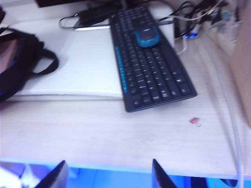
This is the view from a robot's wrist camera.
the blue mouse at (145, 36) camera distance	44.6cm
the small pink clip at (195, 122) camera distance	38.3cm
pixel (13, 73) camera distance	45.1cm
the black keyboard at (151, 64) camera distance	41.6cm
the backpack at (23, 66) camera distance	48.0cm
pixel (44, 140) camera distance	42.4cm
